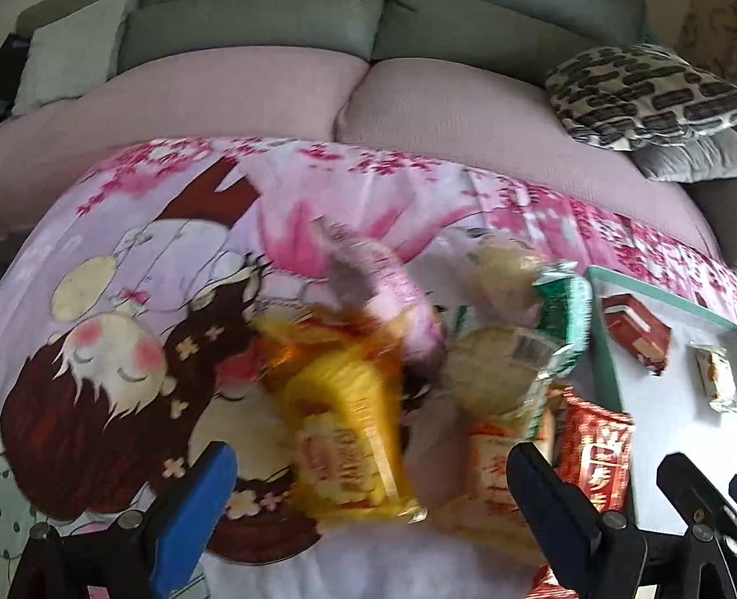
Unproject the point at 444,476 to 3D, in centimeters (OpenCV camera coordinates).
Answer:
(4.3, 9.6, 17.6)

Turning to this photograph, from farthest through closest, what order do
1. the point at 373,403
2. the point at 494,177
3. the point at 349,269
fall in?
the point at 494,177 > the point at 349,269 > the point at 373,403

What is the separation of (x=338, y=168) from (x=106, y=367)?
26.9cm

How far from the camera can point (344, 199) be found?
1.000ft

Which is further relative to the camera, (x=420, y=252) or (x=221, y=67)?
(x=221, y=67)

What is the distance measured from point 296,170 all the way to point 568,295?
262 millimetres

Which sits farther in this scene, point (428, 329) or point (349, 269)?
point (428, 329)

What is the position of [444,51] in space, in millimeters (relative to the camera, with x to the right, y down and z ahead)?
(187, -633, 728)

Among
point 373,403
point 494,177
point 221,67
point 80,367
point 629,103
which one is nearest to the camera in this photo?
point 373,403

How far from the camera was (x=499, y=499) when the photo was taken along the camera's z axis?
13.3cm

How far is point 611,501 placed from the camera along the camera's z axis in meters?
0.140

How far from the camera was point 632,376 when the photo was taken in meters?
0.226

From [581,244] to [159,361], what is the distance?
0.385 metres

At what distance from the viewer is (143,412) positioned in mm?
174

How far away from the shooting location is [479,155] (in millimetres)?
410

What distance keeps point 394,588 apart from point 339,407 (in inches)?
4.24

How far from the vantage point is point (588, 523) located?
5.9cm

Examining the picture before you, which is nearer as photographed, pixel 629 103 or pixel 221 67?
pixel 629 103

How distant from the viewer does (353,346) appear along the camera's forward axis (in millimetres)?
145

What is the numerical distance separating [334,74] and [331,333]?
65.8 cm

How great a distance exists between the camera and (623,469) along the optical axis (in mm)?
149

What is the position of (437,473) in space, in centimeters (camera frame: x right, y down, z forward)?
(3.9, 9.4, 17.7)

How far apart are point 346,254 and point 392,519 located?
0.398 ft
